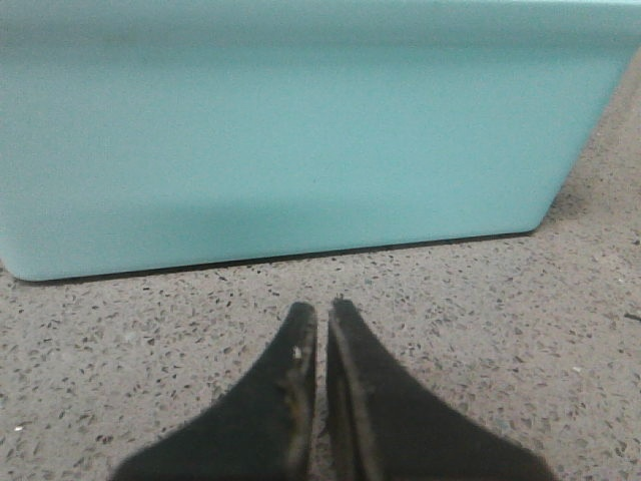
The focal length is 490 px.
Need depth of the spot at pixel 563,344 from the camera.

I'd say 18.1 cm.

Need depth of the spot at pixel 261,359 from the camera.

I'd say 8.4 cm.

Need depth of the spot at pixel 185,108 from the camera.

I'd say 14.4 cm.

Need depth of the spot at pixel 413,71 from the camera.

I'd say 15.5 cm.

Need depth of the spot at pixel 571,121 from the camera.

I'd say 18.6 cm.

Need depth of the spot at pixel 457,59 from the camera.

I'd say 15.6 cm.

